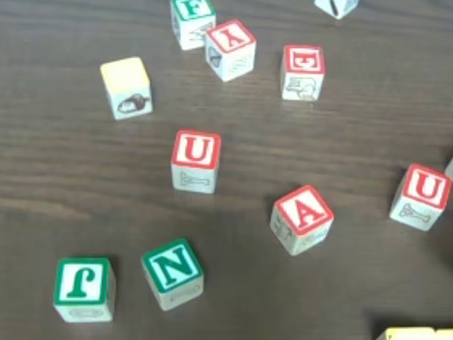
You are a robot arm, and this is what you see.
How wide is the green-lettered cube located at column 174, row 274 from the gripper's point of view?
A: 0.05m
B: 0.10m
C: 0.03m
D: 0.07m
C
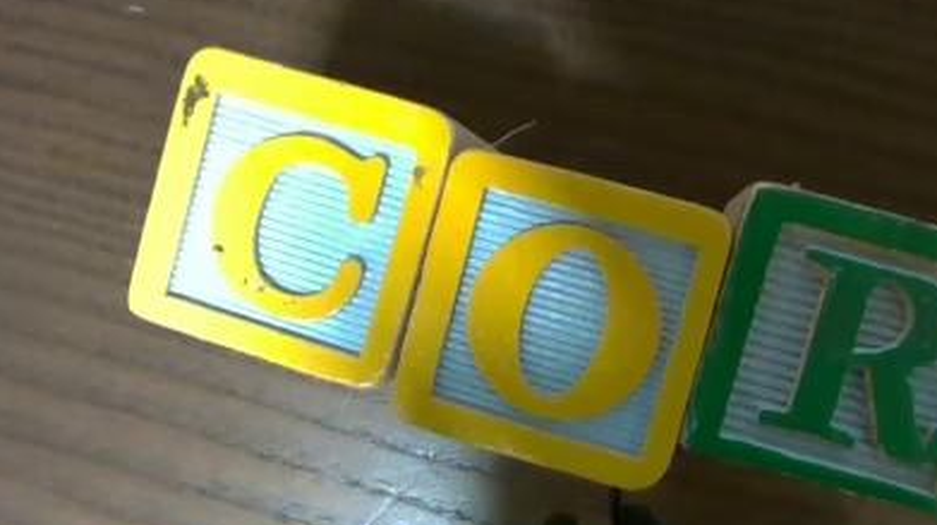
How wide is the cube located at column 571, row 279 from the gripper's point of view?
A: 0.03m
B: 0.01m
A
